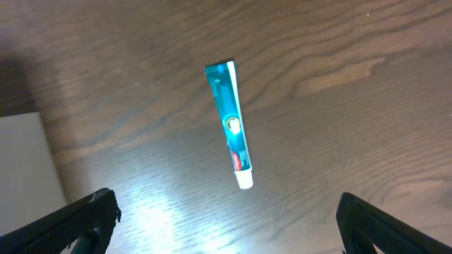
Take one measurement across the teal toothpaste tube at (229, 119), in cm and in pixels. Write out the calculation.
Real size ~ 14.6 cm
Edge pixels: (219, 64), (243, 188)
Apparent size = sqrt((243 - 219)**2 + (188 - 64)**2) = 126 px
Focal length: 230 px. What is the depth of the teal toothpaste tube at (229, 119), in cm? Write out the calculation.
Distance = focal length * real size / apparent size = 230 * 14.6 / 126 = 26.7 cm
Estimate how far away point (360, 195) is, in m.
0.311
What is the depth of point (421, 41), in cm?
28.4
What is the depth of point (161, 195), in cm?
27.8
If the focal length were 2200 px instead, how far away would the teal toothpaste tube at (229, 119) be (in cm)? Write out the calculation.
Distance = focal length * real size / apparent size = 2200 * 14.6 / 126 = 254.9 cm
